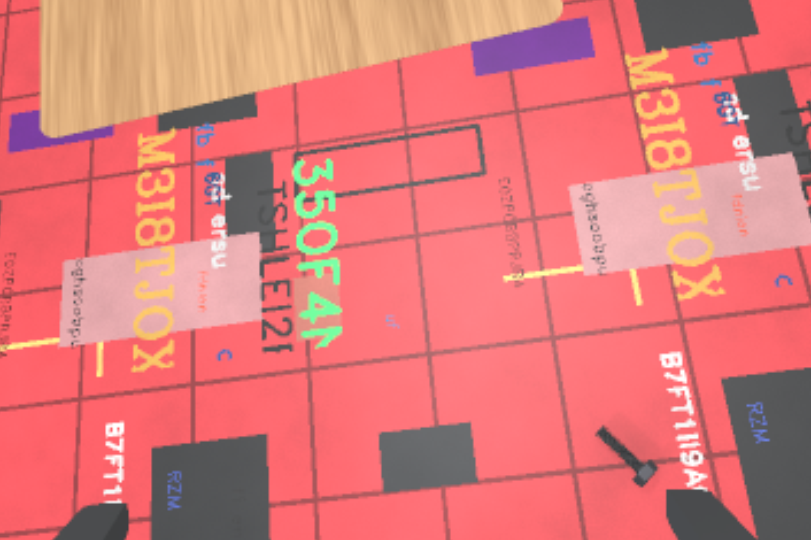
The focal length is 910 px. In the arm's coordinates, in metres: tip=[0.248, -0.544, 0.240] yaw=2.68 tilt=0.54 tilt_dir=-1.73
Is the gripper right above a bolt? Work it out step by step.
Bolt: at (628, 458)
Spot straight below the gripper: (515, 516)
Error right in the picture ≈ 0.047 m
Error up in the picture ≈ 0.020 m
Picture right, in the arm's axes = (cos(yaw), sin(yaw)) = (cos(2.68), sin(2.68)) = (-0.895, 0.445)
Picture up, in the arm's axes = (-sin(yaw), cos(yaw)) = (-0.445, -0.895)
Move = error right × picture right + error up × picture up = 0.047 × (-0.895, 0.445) + 0.020 × (-0.445, -0.895) = (-0.051, 0.003) m
Target = tip + move = (0.248, -0.544) + (-0.051, 0.003) = (0.197, -0.541) m
Length of the move = √((-0.051)² + 0.003²) = 0.051 m
Lined up (within 0.02 m)? 0.051 ≥ 0.02, so no
